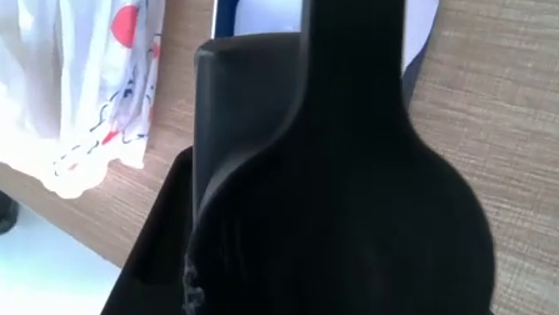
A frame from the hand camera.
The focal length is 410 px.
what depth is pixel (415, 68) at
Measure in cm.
Roughly 22.2 cm
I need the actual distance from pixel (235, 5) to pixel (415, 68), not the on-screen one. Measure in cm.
Roughly 9.7 cm
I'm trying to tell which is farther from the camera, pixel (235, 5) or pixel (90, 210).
Pixel (90, 210)
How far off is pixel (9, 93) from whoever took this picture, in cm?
Roughly 34.5 cm
